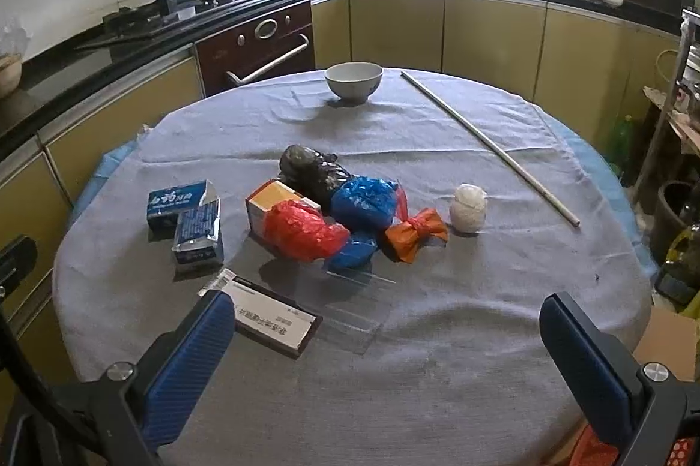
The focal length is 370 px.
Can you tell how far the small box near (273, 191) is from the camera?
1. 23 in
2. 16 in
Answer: 2
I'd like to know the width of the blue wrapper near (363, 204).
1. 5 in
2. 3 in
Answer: 2
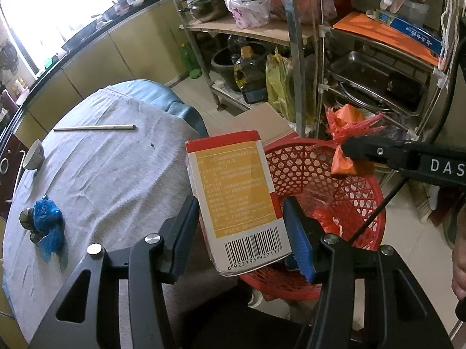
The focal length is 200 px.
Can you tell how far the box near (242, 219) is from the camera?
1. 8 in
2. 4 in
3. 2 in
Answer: 2
